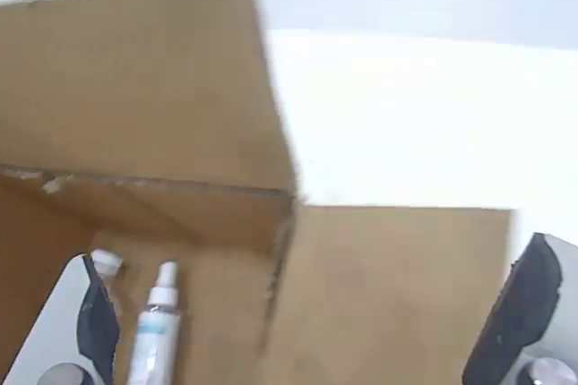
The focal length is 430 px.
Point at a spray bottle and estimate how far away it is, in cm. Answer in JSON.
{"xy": [156, 341], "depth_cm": 40.7}
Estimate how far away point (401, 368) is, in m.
0.206
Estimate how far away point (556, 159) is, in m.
0.373
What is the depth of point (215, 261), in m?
0.443
